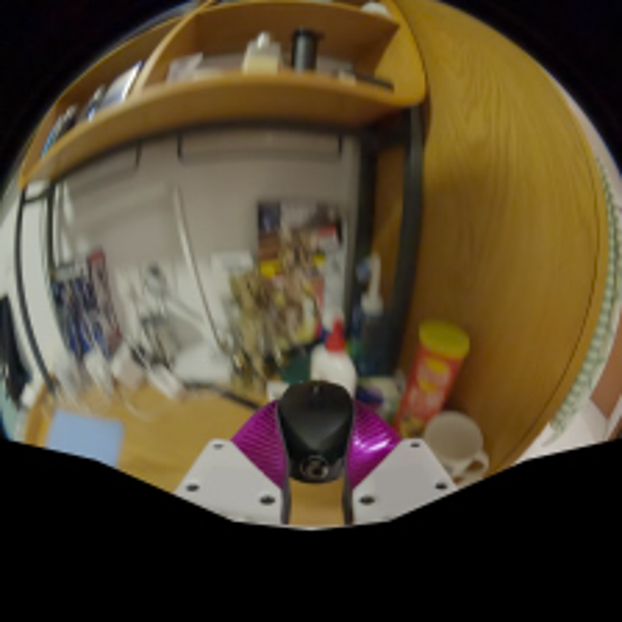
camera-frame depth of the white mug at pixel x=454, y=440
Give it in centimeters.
approx. 26.6 centimetres
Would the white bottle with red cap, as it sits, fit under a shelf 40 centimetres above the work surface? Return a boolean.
true
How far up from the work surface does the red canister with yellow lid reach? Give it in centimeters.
approx. 20.8 centimetres
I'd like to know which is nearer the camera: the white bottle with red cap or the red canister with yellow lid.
the red canister with yellow lid
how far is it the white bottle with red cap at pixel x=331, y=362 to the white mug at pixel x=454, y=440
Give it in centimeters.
approx. 22.2 centimetres
